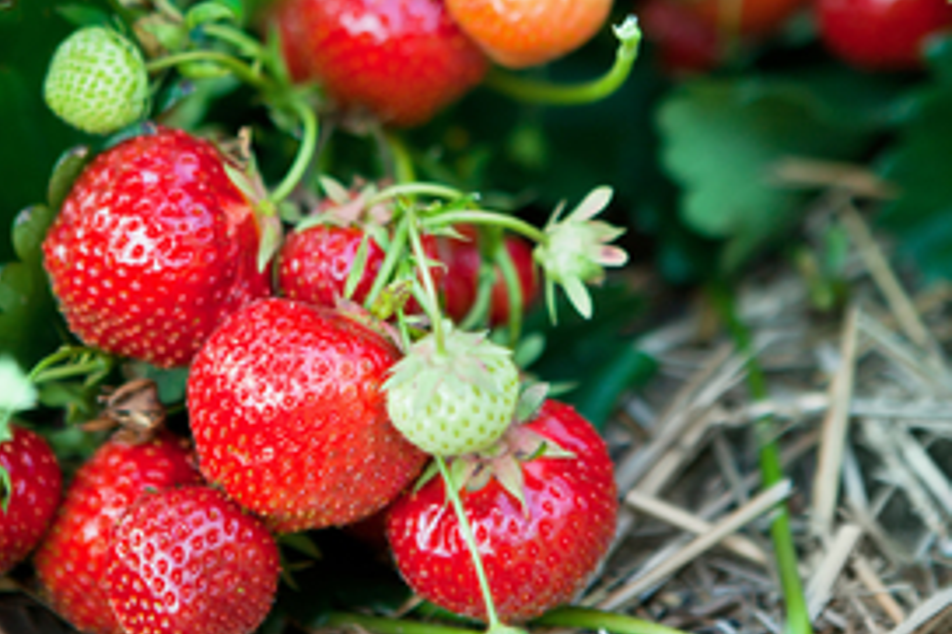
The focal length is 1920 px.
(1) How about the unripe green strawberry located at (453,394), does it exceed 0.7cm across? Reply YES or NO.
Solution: YES
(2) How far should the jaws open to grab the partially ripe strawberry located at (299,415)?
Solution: 3.2cm
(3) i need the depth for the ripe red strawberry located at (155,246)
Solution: 27.1cm
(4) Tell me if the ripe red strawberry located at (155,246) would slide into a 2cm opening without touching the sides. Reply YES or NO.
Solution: NO
